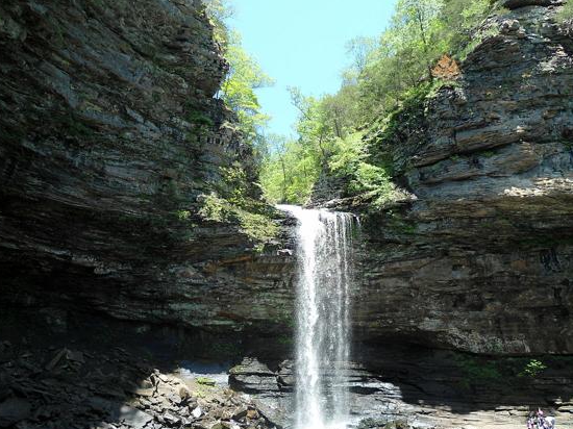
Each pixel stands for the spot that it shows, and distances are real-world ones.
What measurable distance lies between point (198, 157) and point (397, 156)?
956 cm

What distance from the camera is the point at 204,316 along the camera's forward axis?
2322 cm

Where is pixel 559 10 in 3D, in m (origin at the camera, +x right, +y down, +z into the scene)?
(12.35, -9.19, 22.11)

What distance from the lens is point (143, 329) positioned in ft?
77.1

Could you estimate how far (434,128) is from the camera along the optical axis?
74.4 feet

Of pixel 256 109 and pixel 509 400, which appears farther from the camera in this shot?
pixel 256 109

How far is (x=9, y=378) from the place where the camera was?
55.9 ft

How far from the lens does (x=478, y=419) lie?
796 inches

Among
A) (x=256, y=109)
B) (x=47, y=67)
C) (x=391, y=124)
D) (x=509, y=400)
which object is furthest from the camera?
(x=256, y=109)

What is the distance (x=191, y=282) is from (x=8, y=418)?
891cm

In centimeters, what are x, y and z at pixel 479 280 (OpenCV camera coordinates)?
(880, 301, 2210)

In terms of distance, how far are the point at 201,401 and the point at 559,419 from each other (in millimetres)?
14483

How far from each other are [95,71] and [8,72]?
3.62 meters

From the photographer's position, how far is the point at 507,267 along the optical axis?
2181cm

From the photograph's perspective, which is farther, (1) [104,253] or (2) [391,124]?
(2) [391,124]

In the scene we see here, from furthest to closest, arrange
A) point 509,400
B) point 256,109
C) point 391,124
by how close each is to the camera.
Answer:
1. point 256,109
2. point 391,124
3. point 509,400

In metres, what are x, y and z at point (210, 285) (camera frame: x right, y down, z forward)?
(-3.47, 3.29, 22.72)

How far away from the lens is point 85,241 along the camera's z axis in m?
20.5

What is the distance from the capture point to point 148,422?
17.8 m

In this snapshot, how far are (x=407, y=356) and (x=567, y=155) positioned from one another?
1139 centimetres

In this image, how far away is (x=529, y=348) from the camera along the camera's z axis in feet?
71.0

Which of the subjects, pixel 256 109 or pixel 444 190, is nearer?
pixel 444 190

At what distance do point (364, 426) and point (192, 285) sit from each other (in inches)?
382
